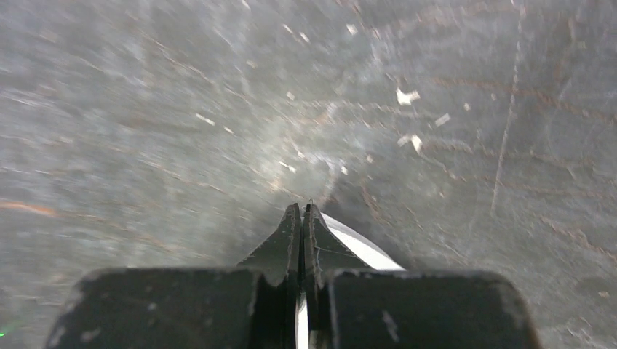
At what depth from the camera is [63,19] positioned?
0.211 meters

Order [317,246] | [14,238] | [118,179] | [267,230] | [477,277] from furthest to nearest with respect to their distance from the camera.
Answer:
[14,238] > [118,179] > [267,230] > [317,246] > [477,277]

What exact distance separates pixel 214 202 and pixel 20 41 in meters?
0.184

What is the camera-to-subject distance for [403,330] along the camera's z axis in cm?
3.0

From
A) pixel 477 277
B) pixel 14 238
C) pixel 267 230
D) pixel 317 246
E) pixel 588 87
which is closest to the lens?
pixel 477 277

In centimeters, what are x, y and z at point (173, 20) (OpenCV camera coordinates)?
(-8.2, -9.5, 19.1)

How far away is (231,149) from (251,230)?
0.178 feet

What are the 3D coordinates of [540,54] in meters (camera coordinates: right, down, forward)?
(0.111, -0.058, 0.148)

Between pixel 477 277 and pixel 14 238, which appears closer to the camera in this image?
pixel 477 277

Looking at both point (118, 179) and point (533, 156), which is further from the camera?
point (118, 179)

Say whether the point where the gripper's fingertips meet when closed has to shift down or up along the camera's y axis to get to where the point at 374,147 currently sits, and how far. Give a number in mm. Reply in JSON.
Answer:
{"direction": "up", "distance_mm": 32}

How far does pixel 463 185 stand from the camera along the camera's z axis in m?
0.168

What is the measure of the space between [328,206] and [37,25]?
23.7cm

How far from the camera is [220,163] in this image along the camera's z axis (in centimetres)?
20.1

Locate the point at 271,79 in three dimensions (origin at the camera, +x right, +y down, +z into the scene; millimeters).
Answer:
(-21, -56, 183)

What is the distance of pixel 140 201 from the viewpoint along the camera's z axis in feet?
0.731

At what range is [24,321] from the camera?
28.1cm

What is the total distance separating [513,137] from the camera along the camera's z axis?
0.158m

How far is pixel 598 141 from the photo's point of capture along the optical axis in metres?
0.149

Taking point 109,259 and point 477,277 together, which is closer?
point 477,277

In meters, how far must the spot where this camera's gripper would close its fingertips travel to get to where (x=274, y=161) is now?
0.053

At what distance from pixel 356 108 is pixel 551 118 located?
0.312 feet

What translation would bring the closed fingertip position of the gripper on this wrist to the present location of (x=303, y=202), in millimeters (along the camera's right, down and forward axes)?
(0, 0, 43)

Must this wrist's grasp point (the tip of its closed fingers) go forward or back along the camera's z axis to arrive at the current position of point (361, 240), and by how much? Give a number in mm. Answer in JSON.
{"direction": "forward", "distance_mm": 35}

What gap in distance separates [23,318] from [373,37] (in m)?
0.369

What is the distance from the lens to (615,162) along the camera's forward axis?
0.149 metres

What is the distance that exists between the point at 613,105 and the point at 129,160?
0.278m
